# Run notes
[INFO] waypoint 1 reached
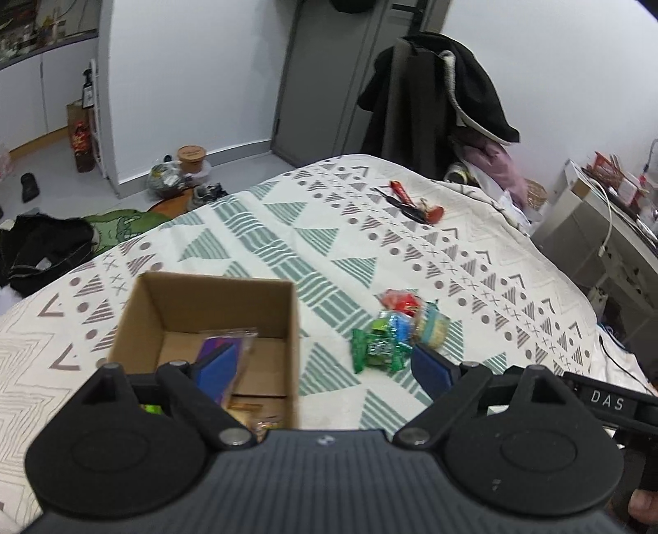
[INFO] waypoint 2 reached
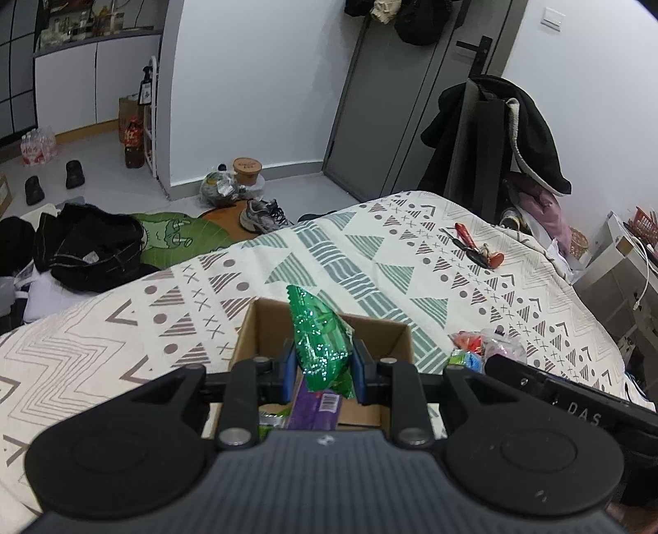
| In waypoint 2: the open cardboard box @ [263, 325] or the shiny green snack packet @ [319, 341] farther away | The open cardboard box. |
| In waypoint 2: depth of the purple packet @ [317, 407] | 26.6 centimeters. |
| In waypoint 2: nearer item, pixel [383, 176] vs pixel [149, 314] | Pixel [149, 314]. |
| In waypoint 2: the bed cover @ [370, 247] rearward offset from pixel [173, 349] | 22.1 centimeters. |
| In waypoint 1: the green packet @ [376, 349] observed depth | 32.9 centimeters. |
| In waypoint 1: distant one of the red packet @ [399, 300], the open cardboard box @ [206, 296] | The red packet. |
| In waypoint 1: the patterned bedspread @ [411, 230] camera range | 55.8 centimeters. |
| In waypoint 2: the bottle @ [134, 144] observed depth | 130.3 centimeters. |
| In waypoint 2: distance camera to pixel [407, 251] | 55.8 centimeters. |
